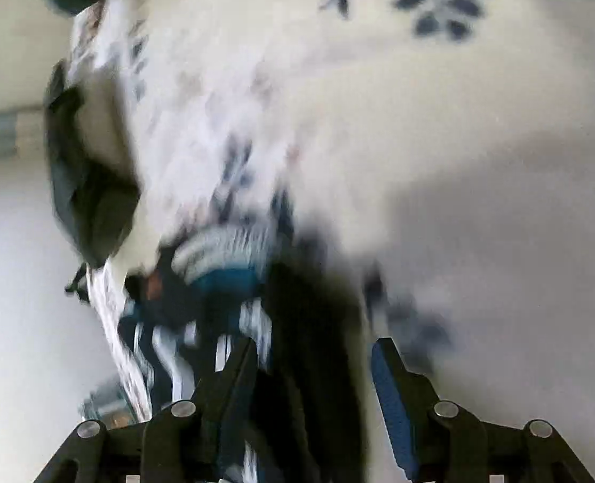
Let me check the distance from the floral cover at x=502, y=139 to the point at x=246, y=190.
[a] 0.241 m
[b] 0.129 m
b
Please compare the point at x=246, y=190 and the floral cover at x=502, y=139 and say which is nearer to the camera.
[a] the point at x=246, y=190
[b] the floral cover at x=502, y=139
b
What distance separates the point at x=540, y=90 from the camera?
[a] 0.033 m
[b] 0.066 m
b
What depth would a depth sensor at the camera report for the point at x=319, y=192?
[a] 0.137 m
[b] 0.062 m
a
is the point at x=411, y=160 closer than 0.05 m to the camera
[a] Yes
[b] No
b
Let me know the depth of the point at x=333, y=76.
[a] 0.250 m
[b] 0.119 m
b
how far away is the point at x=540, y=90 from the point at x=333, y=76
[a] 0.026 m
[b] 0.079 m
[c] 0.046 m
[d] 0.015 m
b
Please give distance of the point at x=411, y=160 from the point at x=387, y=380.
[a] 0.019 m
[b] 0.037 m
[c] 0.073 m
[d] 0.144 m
c
